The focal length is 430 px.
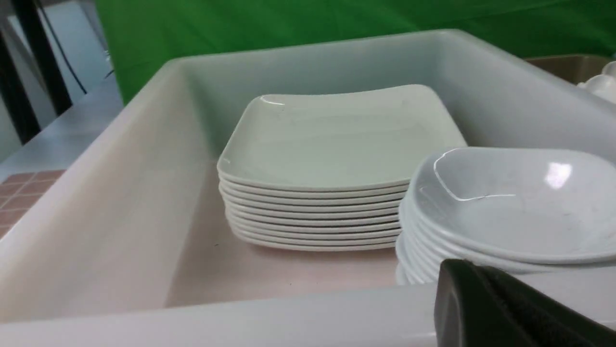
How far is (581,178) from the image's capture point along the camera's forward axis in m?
0.273

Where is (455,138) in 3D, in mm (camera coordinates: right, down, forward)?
(142, -39, 426)

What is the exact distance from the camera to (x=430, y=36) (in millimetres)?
580

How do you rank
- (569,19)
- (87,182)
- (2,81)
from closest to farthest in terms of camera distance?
1. (87,182)
2. (569,19)
3. (2,81)

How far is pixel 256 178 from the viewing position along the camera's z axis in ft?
1.378

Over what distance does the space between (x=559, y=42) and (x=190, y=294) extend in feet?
2.005

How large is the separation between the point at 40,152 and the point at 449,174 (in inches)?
25.21

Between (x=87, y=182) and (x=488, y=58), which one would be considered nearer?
(x=87, y=182)

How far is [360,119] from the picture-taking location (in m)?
0.525

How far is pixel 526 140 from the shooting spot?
1.322 feet

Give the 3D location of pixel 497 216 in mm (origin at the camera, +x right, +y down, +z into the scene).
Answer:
(117, 24, 273)

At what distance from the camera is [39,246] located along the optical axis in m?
0.226

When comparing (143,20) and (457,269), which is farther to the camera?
(143,20)

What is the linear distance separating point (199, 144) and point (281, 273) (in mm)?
235

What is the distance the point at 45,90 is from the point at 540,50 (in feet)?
3.003

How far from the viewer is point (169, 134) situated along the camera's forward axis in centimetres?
45.0

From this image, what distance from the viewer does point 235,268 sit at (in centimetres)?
40.2

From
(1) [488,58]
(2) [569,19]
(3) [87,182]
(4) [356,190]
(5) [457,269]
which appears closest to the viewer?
(5) [457,269]

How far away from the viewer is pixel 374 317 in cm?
15.3

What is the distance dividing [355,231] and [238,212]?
10.4 centimetres

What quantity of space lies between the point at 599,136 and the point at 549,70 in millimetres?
378

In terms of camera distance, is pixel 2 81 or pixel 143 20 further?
pixel 2 81

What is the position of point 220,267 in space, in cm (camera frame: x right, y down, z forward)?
(-8.4, 8.2, 40.7)
